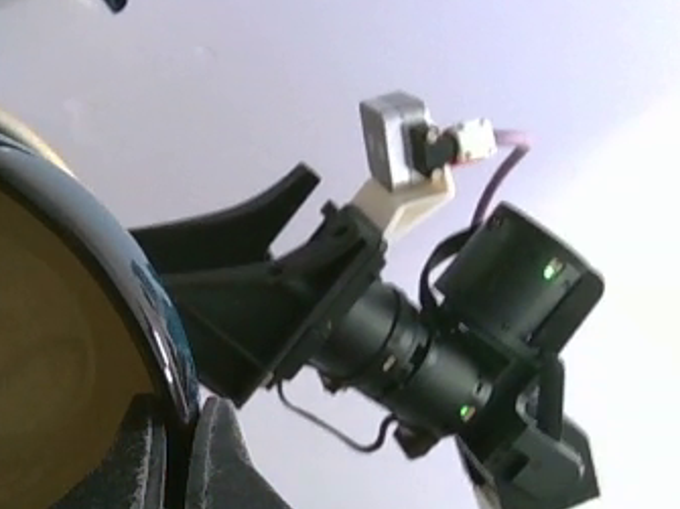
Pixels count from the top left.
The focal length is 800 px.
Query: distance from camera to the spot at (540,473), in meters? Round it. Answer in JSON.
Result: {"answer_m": 0.44}
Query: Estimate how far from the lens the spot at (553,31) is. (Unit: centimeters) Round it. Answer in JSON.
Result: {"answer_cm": 74}
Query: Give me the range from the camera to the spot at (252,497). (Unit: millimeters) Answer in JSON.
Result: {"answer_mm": 93}
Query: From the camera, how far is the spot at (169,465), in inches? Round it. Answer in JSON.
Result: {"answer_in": 4}
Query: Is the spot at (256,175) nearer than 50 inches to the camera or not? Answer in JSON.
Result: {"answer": true}
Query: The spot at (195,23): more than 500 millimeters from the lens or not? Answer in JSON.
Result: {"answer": true}
